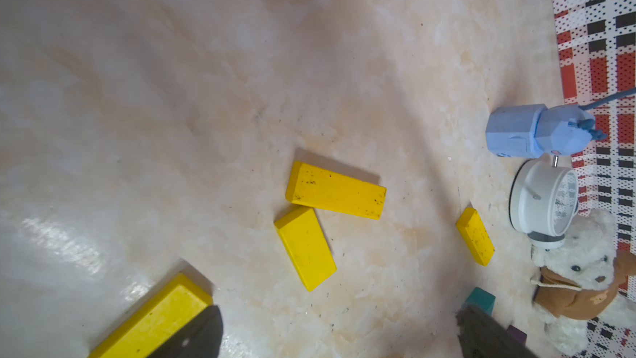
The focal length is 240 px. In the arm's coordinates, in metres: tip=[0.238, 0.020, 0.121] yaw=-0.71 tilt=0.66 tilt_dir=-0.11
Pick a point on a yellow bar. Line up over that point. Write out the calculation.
Yellow bar: at (320, 188)
Where the gripper would land: (262, 237)
Gap right in the picture ≈ 0.042 m
Gap up in the picture ≈ 0.035 m
Picture right, in the arm's axes = (cos(yaw), sin(yaw)) = (cos(-0.71), sin(-0.71)) = (0.758, -0.652)
Picture up, in the arm's axes = (-sin(yaw), cos(yaw)) = (0.652, 0.758)
Move = gap right * picture right + gap up * picture up = 0.042 * (0.758, -0.652) + 0.035 * (0.652, 0.758) = (0.055, -0.001) m
New position = tip + move = (0.238, 0.020) + (0.055, -0.001) = (0.293, 0.019) m
Distance to move = sqrt(0.055^2 + (-0.001)^2) = 0.055 m
Lined up to begin with (within 0.02 m)? 0.055 >= 0.02, so no
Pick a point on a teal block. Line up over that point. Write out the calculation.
Teal block: at (479, 297)
Where the gripper would land: (262, 237)
Gap right in the picture ≈ 0.306 m
Gap up in the picture ≈ -0.139 m
Picture right, in the arm's axes = (cos(yaw), sin(yaw)) = (cos(-0.71), sin(-0.71)) = (0.758, -0.652)
Picture up, in the arm's axes = (-sin(yaw), cos(yaw)) = (0.652, 0.758)
Move = gap right * picture right + gap up * picture up = 0.306 * (0.758, -0.652) + (-0.139) * (0.652, 0.758) = (0.141, -0.305) m
New position = tip + move = (0.238, 0.020) + (0.141, -0.305) = (0.379, -0.285) m
Distance to move = sqrt(0.141^2 + (-0.305)^2) = 0.336 m
Lined up to begin with (within 0.02 m)? 0.336 >= 0.02, so no
